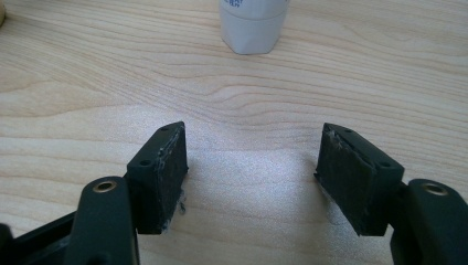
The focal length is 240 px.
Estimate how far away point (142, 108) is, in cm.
12.3
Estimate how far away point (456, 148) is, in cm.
11.4
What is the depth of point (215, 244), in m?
0.093
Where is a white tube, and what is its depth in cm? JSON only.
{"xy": [252, 18], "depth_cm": 11.9}
